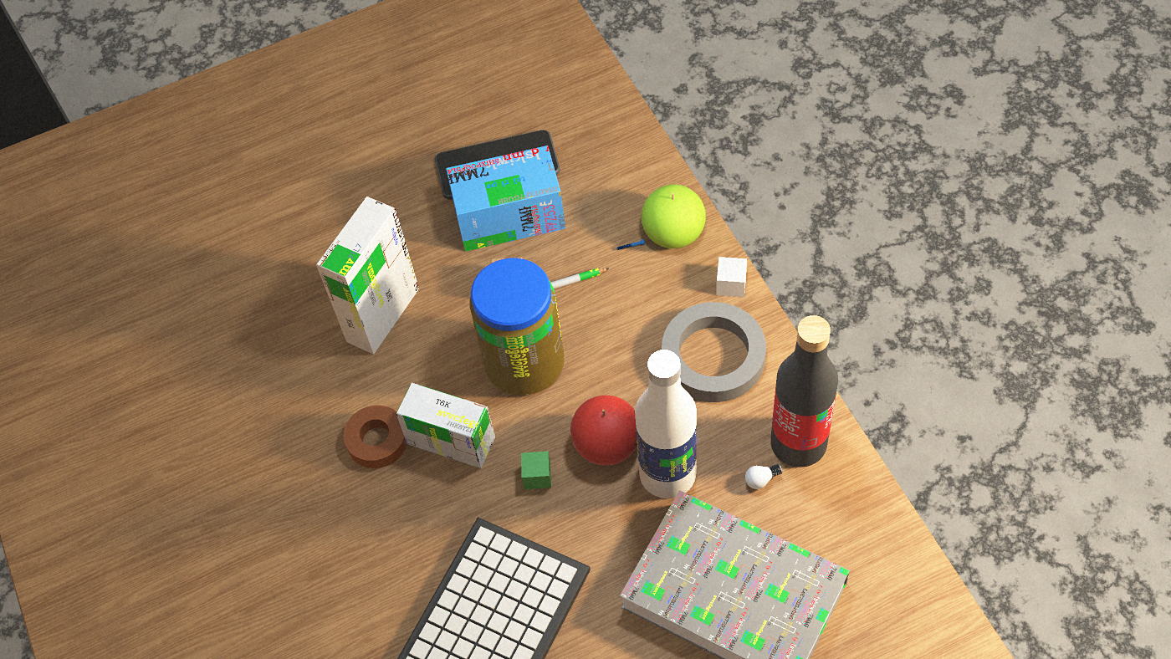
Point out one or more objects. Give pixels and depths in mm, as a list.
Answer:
- jar (517, 326): 1493 mm
- book (733, 585): 1451 mm

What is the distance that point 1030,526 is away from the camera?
2.332 meters

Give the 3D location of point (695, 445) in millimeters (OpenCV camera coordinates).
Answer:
(111, 117, 1483)

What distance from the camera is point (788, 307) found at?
257.0 cm

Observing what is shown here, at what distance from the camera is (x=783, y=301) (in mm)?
2577

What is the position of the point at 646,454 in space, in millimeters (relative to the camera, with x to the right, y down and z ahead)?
(61, 125, 1471)

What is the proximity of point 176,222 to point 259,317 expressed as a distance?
18.0 cm

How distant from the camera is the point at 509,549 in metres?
1.504

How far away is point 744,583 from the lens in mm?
1452

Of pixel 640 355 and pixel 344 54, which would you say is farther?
pixel 344 54

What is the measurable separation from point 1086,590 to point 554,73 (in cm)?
116.7

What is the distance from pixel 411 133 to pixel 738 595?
72.4cm

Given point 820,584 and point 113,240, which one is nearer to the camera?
point 820,584

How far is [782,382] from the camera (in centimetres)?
143.7

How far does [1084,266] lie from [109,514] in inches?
68.24

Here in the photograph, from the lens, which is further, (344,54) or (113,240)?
(344,54)

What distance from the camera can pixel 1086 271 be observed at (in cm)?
257.0

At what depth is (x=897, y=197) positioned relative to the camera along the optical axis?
2.675 m
